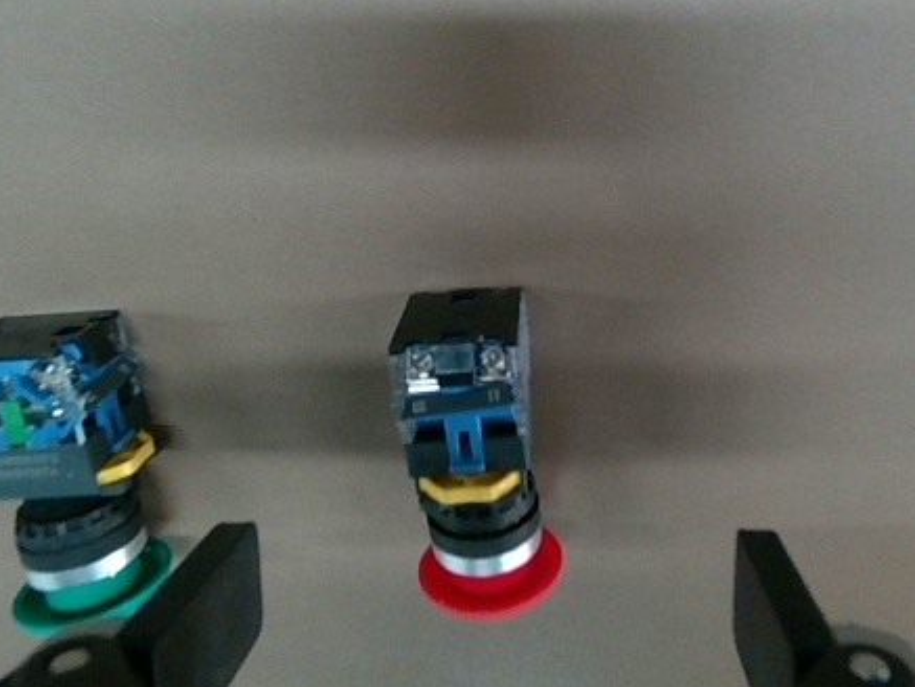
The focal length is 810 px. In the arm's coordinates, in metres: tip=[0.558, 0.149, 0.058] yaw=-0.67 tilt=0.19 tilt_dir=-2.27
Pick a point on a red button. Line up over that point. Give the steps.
Red button: pixel (474, 463)
Going straight down, the gripper lands at: (511, 468)
Offset right in the image ~ -0.008 m
Offset up in the image ~ 0.002 m
Image right, in the arm's axes = (cos(yaw), sin(yaw)) = (cos(-0.67), sin(-0.67)) = (0.784, -0.621)
Image up, in the arm's axes = (-sin(yaw), cos(yaw)) = (0.621, 0.784)
Move = offset right * image right + offset up * image up = -0.008 * (0.784, -0.621) + 0.002 * (0.621, 0.784) = (-0.005, 0.007) m
New position = tip + move = (0.558, 0.149) + (-0.005, 0.007) = (0.553, 0.156) m
Length of the move = sqrt((-0.005)**2 + 0.007**2) = 0.009 m
Lined up before moving (within 0.02 m)? 0.009 < 0.02, so yes
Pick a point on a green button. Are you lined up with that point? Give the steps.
Green button: pixel (49, 472)
Going straight down, the gripper lands at: (511, 468)
Offset right in the image ~ -0.113 m
Offset up in the image ~ -0.003 m
Image right, in the arm's axes = (cos(yaw), sin(yaw)) = (cos(-0.67), sin(-0.67)) = (0.784, -0.621)
Image up, in the arm's axes = (-sin(yaw), cos(yaw)) = (0.621, 0.784)
Move = offset right * image right + offset up * image up = -0.113 * (0.784, -0.621) + (-0.003) * (0.621, 0.784) = (-0.090, 0.068) m
New position = tip + move = (0.558, 0.149) + (-0.090, 0.068) = (0.468, 0.217) m
Length of the move = sqrt((-0.090)**2 + 0.068**2) = 0.113 m
Lined up (within 0.02 m)? 0.113 >= 0.02, so no
